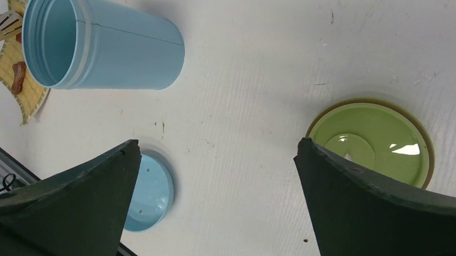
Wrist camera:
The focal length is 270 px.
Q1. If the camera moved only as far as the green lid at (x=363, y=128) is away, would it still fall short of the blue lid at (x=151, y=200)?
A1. yes

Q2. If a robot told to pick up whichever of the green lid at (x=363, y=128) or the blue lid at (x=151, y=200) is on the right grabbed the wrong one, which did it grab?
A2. the blue lid

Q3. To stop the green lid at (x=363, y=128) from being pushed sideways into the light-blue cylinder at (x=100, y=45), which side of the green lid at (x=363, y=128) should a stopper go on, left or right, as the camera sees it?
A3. left

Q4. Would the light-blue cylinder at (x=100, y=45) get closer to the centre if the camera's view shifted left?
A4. yes

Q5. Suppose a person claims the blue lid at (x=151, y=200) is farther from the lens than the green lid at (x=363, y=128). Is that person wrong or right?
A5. right

